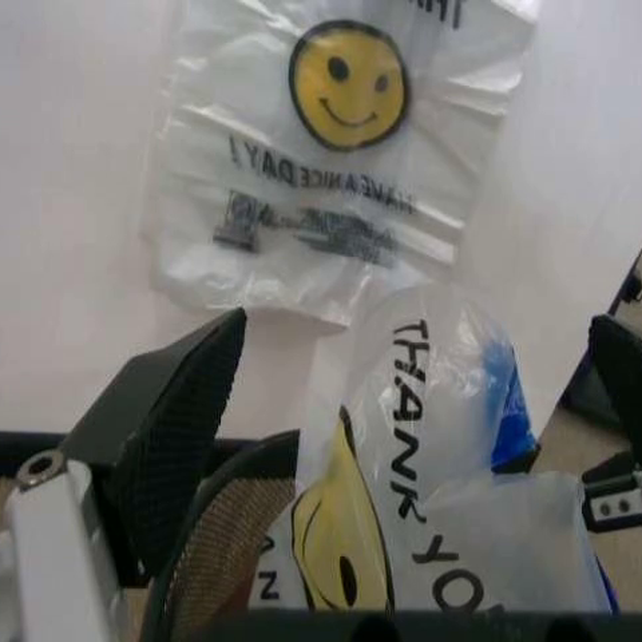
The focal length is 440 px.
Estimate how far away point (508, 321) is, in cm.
64.2
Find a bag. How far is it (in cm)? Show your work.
Pixel: (328, 127)
Edges: (158, 129), (485, 167)
Span in pixels = sqrt((485 - 158)^2 + (167 - 129)^2) = 329 px
Real span ≈ 31.2 cm
Depth = focal length * real span / span in pixels = 440 * 31.2 / 329 = 41.7 cm
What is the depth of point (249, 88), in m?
0.364
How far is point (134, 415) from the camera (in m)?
0.082
